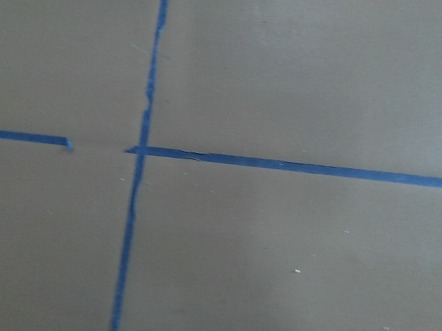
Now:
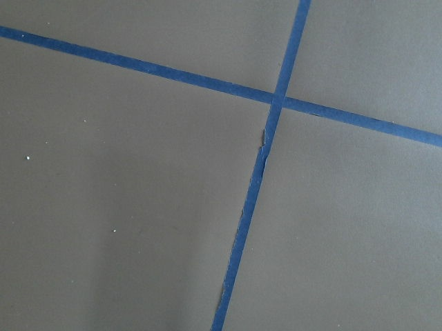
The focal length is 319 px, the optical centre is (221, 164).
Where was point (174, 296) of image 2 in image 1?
out of view
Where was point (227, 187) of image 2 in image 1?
out of view
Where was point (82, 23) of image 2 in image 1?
[351, 149]
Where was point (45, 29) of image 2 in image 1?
[318, 158]
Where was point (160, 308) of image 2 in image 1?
out of view
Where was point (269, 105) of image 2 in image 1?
out of view
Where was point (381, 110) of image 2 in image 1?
out of view
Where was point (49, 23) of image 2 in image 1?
[321, 153]
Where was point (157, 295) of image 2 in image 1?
out of view
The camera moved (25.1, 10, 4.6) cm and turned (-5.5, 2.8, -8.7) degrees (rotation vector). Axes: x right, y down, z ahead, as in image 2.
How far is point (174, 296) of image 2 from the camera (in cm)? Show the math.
In image 1: out of view, so can't triangulate
Depth by eye ≈ 30.3 cm
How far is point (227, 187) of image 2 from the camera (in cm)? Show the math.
In image 1: out of view, so can't triangulate
Depth by eye ≈ 29.5 cm
